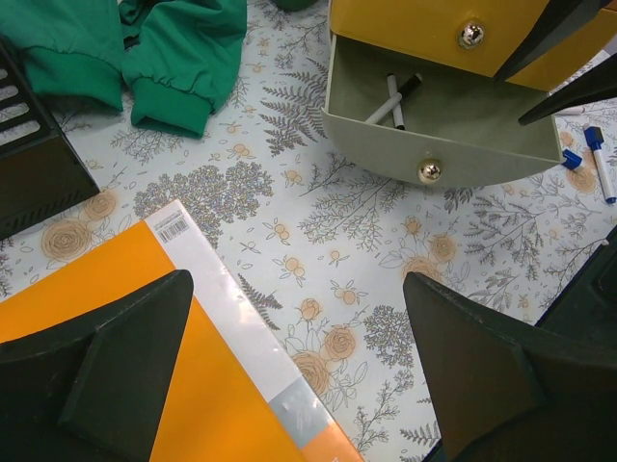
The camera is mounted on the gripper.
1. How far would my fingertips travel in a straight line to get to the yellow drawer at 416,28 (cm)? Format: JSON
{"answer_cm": 26.8}
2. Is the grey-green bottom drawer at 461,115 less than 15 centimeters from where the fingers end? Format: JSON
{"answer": false}
